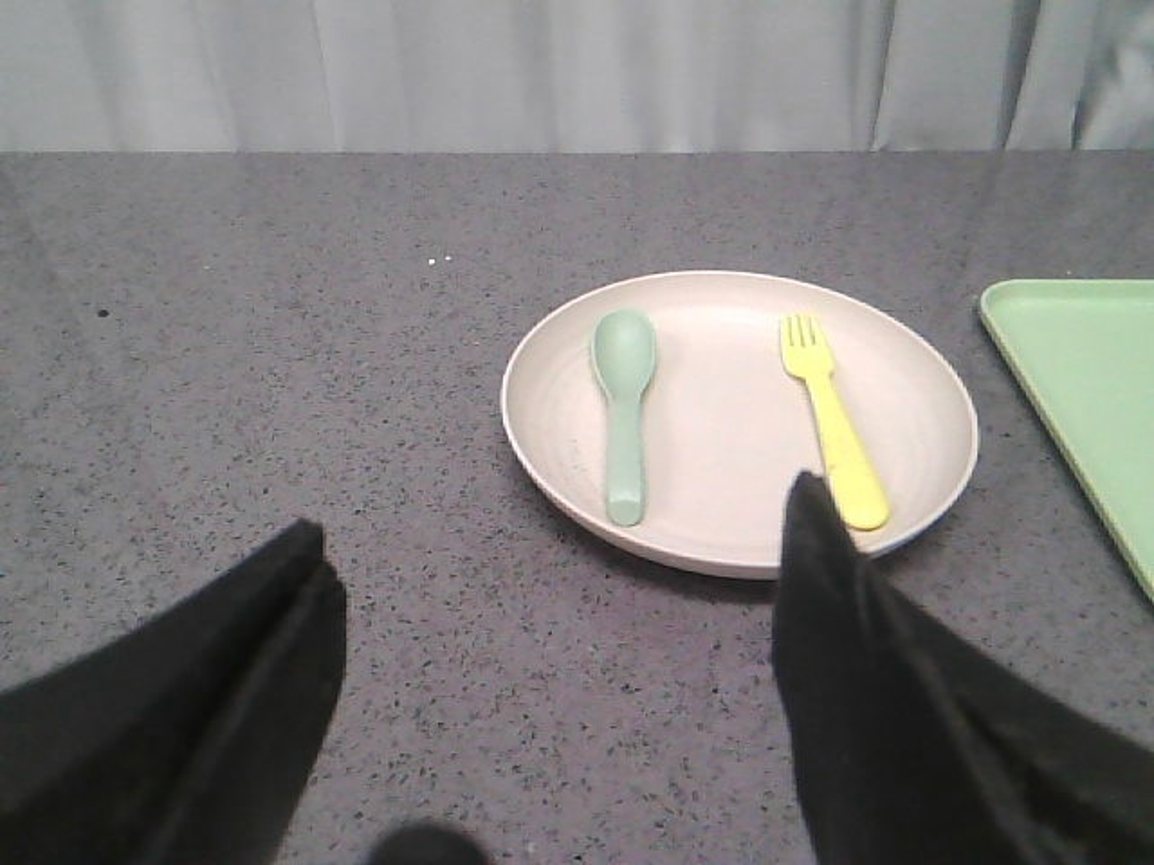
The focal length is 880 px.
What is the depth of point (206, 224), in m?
0.639
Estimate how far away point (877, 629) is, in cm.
8.9
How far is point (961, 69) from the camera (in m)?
0.686
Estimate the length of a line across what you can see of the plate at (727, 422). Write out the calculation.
Actual size ≈ 21.6 cm
Edge pixels: (503, 424), (976, 424)
Apparent size = 976 - 503 = 473 px
